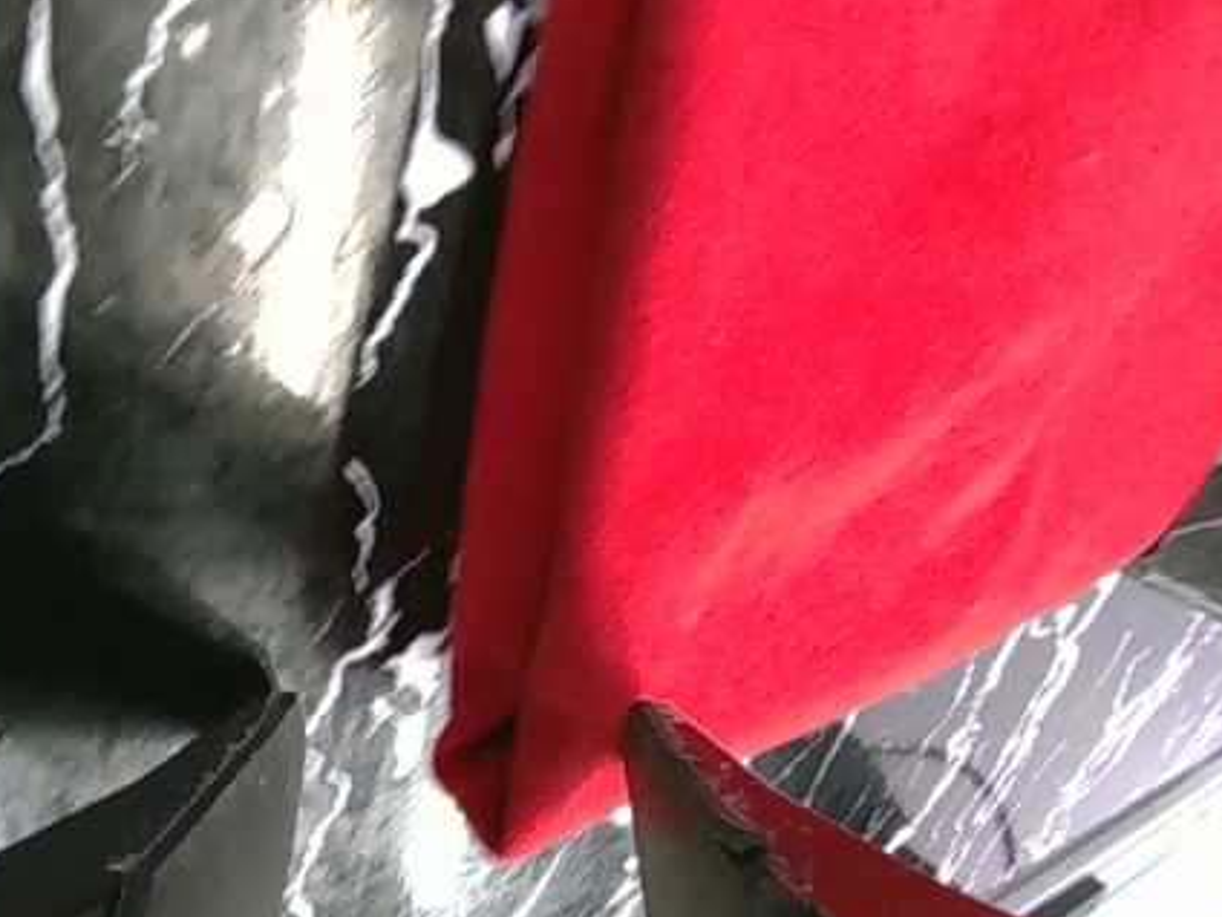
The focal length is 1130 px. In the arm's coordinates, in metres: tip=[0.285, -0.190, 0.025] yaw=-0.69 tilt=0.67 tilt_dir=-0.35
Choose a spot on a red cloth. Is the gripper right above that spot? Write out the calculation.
Red cloth: pixel (932, 200)
Spot straight below the gripper: (384, 662)
Offset right in the picture ≈ 0.078 m
Offset up in the picture ≈ 0.056 m
Picture right, in the arm's axes = (cos(yaw), sin(yaw)) = (cos(-0.69), sin(-0.69)) = (0.771, -0.637)
Picture up, in the arm's axes = (-sin(yaw), cos(yaw)) = (0.637, 0.771)
Move = offset right × picture right + offset up × picture up = 0.078 × (0.771, -0.637) + 0.056 × (0.637, 0.771) = (0.096, -0.007) m
New position = tip + move = (0.285, -0.190) + (0.096, -0.007) = (0.381, -0.197) m
Length of the move = √(0.096² + (-0.007)²) = 0.096 m
Lined up (within 0.02 m)? 0.096 ≥ 0.02, so no
